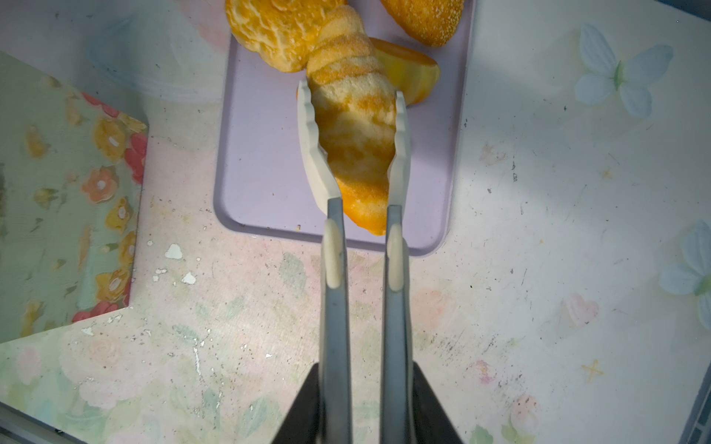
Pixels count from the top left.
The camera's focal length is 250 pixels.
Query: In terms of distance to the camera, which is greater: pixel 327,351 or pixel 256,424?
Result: Pixel 256,424.
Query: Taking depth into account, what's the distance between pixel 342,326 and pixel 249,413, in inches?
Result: Approximately 12.4 inches.
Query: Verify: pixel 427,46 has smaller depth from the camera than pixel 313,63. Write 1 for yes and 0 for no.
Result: 0
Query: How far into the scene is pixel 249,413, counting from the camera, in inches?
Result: Approximately 11.9 inches.
